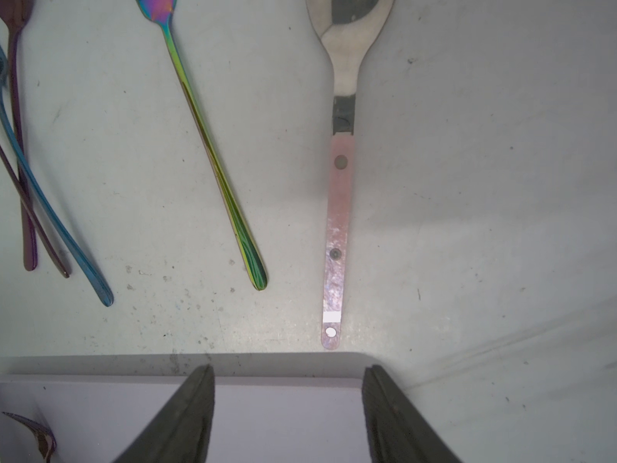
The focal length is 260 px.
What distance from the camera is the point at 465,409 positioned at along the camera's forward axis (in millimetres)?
162

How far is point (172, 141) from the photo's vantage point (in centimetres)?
15.5

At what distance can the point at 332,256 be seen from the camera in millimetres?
151

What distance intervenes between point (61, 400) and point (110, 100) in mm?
242

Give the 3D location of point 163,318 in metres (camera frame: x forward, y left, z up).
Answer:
(0.183, 0.106, -0.059)

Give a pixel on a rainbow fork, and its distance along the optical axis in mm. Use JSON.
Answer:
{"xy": [217, 168], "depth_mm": 153}

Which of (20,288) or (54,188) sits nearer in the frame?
(54,188)

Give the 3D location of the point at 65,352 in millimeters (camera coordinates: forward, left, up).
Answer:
(205, 205, -95)

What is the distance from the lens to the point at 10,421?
0.763ft

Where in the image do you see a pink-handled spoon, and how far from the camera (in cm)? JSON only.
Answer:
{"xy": [337, 240], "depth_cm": 14.9}

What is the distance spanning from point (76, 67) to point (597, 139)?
28.6 centimetres

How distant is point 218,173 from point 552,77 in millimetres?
170

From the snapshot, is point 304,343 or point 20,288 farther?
point 20,288

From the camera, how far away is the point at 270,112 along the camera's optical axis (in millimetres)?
144

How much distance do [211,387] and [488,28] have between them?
7.17 inches

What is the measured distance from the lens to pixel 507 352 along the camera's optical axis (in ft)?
0.496

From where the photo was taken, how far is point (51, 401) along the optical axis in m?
0.217

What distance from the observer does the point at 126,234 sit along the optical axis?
6.84 inches

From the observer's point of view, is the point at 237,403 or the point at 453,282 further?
the point at 237,403
